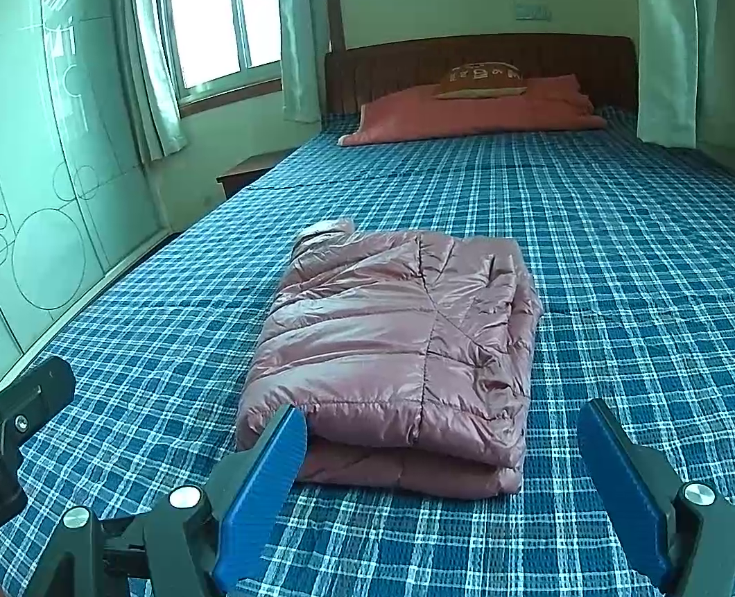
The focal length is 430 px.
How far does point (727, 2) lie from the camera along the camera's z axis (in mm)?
584

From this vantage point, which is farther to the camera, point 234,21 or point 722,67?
point 234,21

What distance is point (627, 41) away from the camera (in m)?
1.470

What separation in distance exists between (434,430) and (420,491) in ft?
0.201

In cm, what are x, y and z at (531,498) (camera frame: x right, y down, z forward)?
(11.7, 15.1, 27.6)

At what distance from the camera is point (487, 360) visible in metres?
0.319

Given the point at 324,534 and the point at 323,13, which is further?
the point at 323,13

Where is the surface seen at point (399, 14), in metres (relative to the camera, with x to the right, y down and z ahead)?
(0.095, -1.407, 1.780)

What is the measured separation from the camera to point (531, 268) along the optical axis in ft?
1.834

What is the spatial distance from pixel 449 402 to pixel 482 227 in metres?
0.497

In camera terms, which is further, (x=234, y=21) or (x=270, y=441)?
(x=234, y=21)

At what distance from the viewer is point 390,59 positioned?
1.850 meters

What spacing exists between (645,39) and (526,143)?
0.540m

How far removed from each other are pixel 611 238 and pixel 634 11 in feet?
5.790

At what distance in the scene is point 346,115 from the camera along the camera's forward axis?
6.559 feet

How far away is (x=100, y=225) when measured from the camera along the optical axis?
222.5cm

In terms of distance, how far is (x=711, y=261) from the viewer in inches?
18.64

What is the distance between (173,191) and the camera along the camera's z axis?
8.545 ft

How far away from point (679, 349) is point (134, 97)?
296.3cm

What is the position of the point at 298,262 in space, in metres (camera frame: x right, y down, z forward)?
(-0.087, -0.044, 0.527)

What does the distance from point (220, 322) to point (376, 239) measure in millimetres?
262

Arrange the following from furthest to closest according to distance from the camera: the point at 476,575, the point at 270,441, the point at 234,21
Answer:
the point at 234,21 → the point at 476,575 → the point at 270,441

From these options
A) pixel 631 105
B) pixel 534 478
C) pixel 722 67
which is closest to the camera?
pixel 534 478
